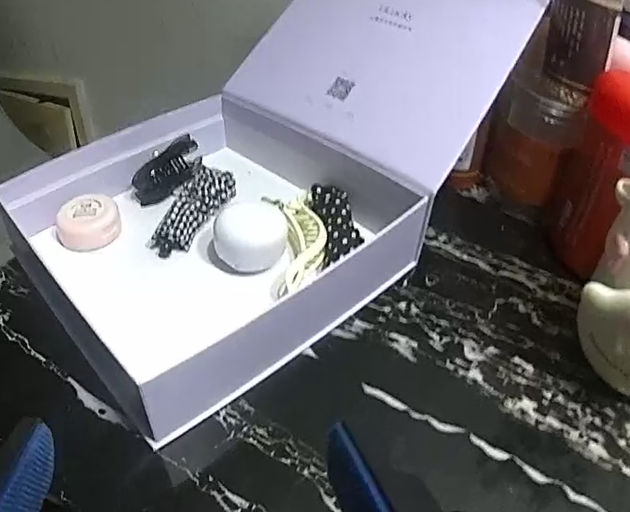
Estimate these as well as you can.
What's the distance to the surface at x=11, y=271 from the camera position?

0.334 metres

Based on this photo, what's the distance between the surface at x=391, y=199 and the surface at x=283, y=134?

0.113 metres

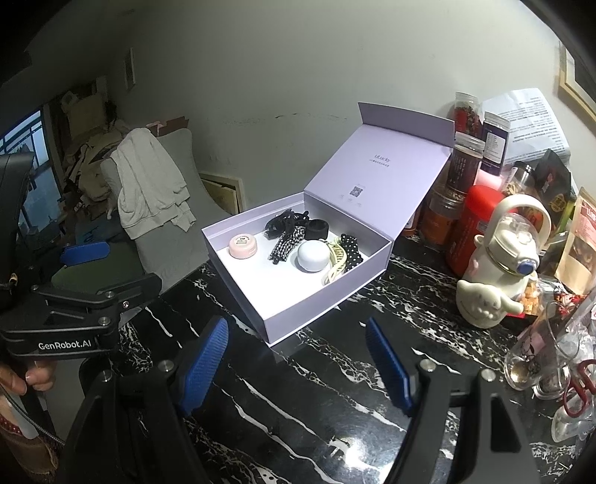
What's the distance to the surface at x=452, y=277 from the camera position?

0.340 metres

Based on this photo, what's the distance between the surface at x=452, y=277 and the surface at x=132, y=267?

1.155 metres

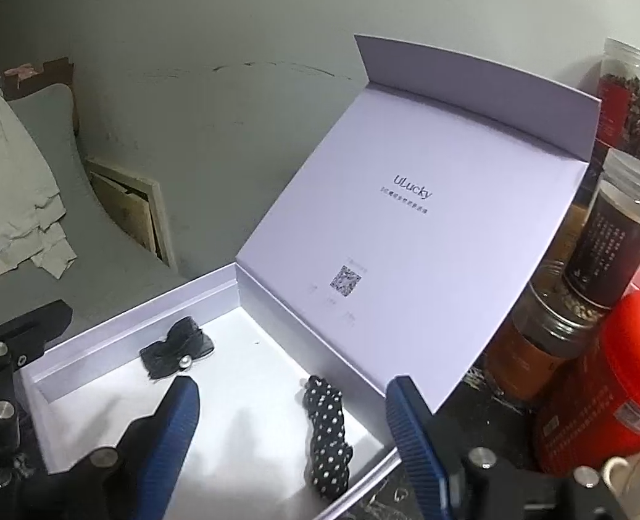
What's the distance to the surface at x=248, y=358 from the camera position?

0.331 metres

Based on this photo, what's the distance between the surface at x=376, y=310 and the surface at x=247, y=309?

0.152 metres

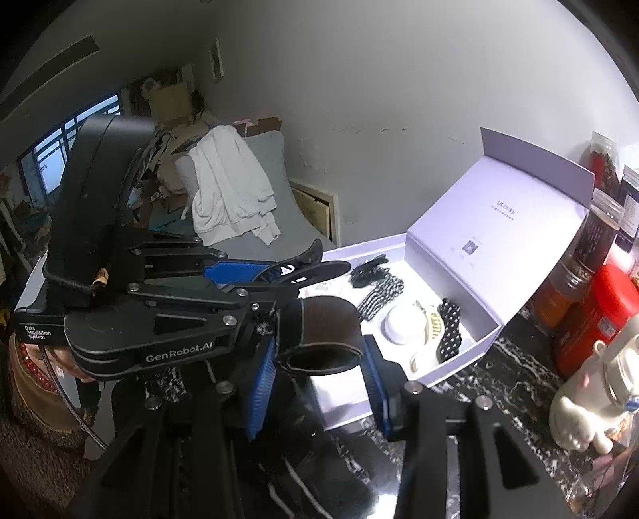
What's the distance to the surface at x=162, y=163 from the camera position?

1.710 metres

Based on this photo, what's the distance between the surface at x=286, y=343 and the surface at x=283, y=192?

0.936 metres

